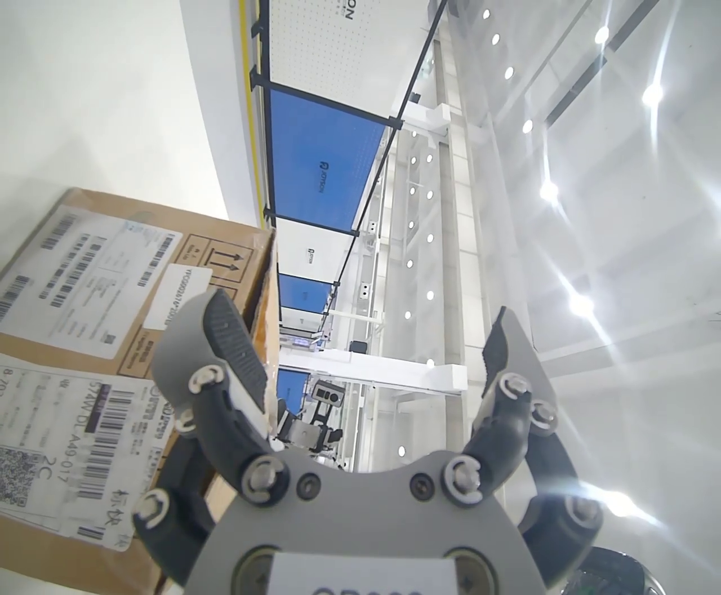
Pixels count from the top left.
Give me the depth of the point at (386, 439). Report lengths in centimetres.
613.3
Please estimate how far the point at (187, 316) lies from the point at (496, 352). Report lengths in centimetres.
11.1
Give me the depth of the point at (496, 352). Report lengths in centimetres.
10.3
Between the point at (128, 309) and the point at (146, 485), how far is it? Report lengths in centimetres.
10.7
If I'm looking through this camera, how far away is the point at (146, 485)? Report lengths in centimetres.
13.5
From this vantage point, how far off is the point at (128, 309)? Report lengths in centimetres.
16.9
